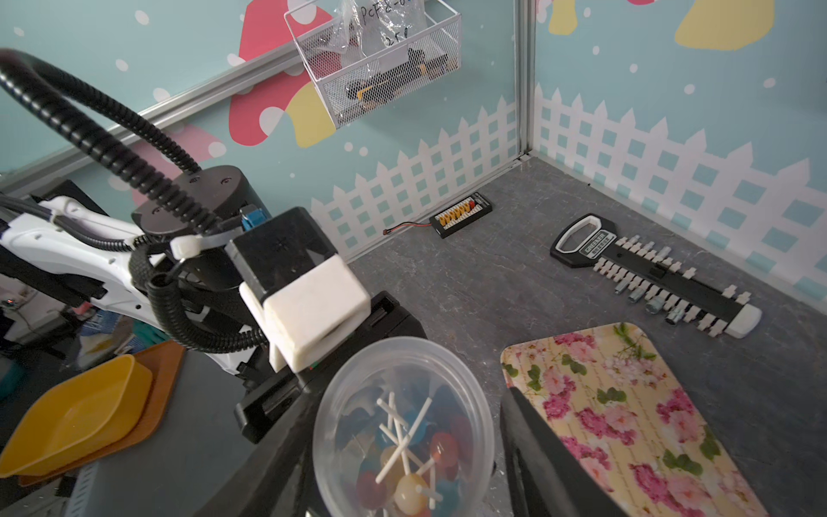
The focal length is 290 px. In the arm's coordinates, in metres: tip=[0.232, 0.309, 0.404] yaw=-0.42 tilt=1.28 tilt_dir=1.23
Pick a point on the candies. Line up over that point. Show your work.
Candies: at (407, 460)
Where the gripper would land: (412, 420)
Offset right in the image ≈ -0.003 m
Offset up in the image ≈ -0.010 m
Image right, in the arm's axes = (cos(yaw), sin(yaw)) = (cos(-0.42), sin(-0.42)) = (0.913, -0.408)
Image up, in the arm's axes = (-sin(yaw), cos(yaw)) = (0.408, 0.913)
Move = offset right × image right + offset up × image up = -0.003 × (0.913, -0.408) + (-0.010) × (0.408, 0.913) = (-0.007, -0.008) m
Goal = tip + move = (0.232, 0.309) + (-0.007, -0.008) = (0.225, 0.301) m
Length of the move = √((-0.007)² + (-0.008)²) = 0.011 m
Lined up before moving (within 0.02 m)? 0.011 < 0.02, so yes
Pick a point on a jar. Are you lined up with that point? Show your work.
Jar: at (402, 425)
Where the gripper would land: (412, 420)
Offset right in the image ≈ -0.004 m
Offset up in the image ≈ -0.002 m
Image right, in the arm's axes = (cos(yaw), sin(yaw)) = (cos(-0.42), sin(-0.42)) = (0.913, -0.408)
Image up, in the arm's axes = (-sin(yaw), cos(yaw)) = (0.408, 0.913)
Move = offset right × image right + offset up × image up = -0.004 × (0.913, -0.408) + (-0.002) × (0.408, 0.913) = (-0.004, 0.000) m
Goal = tip + move = (0.232, 0.309) + (-0.004, 0.000) = (0.228, 0.309) m
Length of the move = √((-0.004)² + 0.000²) = 0.004 m
Lined up (within 0.02 m)? 0.004 < 0.02, so yes
